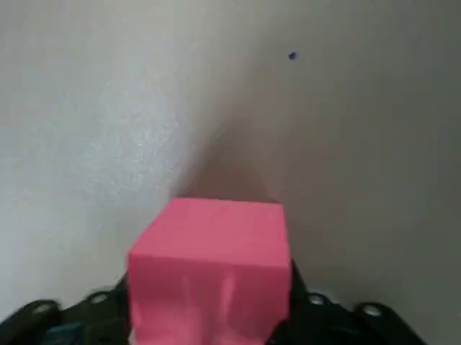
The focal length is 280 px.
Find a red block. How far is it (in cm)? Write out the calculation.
Pixel: (210, 273)
Endpoints: (128, 271), (289, 271)
Apparent span = 289 − 128 = 161 px
Actual span ≈ 5.8 cm
Depth = focal length × actual span ÷ apparent span = 280 × 5.8 ÷ 161 = 10.1 cm
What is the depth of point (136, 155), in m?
0.155
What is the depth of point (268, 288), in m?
0.099
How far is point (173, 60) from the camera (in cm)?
13.9
